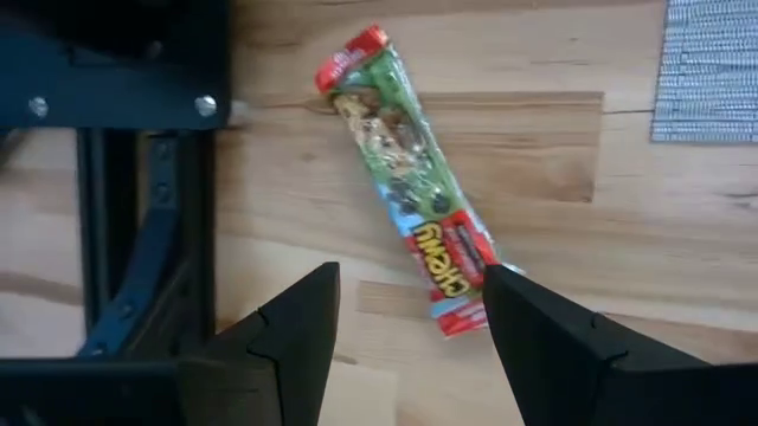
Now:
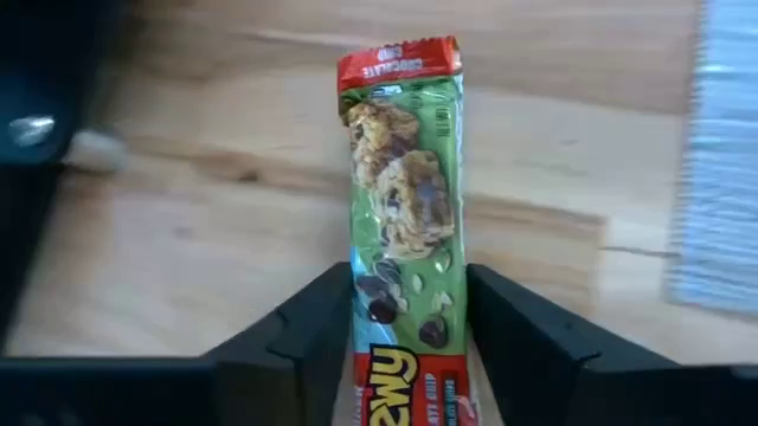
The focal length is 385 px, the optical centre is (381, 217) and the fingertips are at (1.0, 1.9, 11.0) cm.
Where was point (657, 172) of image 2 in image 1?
[641, 50]
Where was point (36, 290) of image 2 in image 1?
[220, 212]
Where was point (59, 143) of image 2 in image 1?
[223, 111]
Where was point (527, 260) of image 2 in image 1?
[548, 132]
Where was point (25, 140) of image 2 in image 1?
[208, 111]
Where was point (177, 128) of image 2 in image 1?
[286, 84]
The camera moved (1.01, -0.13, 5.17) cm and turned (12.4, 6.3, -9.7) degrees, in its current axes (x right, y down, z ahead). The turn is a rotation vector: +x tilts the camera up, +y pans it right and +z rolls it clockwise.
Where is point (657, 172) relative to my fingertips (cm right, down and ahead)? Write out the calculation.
In image 1: (641, 50)
Lens distortion: small
Without the rotation = (641, 50) rotated by (-12.4, -6.3, 9.7) degrees = (587, 185)
Shift in x = 587 − 657 = -70 px
Pixels from centre = 587 − 381 = 206 px
Depth = (focal length × move right − pixels from centre × move ahead) / shift = (385 × 1.01 − 206 × 5.17) / (-70) = (388.85 − 1065.02) / (-70) = -676.17 / (-70) = 9.7 cm
Right of the camera = (x − centre x) × depth / focal length = (657 − 381) × 9.7 / 385 = 7.0 cm
Down from the camera = (y − centre y) × depth / focal length = (172 − 217) × 9.7 / 385 = -1.1 cm
From the fingertips = (right, down, depth) − fingertips = (7.0, -1.1, 9.7) − (1.0, 1.9, 11.0) = (6.0, -3.0, -1.3) cm
Would the fingertips close on that exact spot? no
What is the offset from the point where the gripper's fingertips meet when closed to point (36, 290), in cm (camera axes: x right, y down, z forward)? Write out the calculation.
In image 1: (220, 212)
Lens distortion: small
Without the rotation = (220, 212) rotated by (-12.4, -6.3, 9.7) degrees = (161, 265)
Shift in x = 161 − 36 = 125 px
Pixels from centre = 161 − 381 = -220 px
Depth = (focal length × move right − pixels from centre × move ahead) / shift = (385 × 1.01 − (-220) × 5.17) / 125 = (388.85 − (-1137.4)) / 125 = 1526.25 / 125 = 12.2 cm
Right of the camera ≈ -11.1 cm
Down from the camera ≈ 2.4 cm
From the fingertips = (right, down, depth) − fingertips = (-11.1, 2.4, 12.2) − (1.0, 1.9, 11.0) = (-12.1, 0.5, 1.2) cm
Would the fingertips close on that exact spot? no
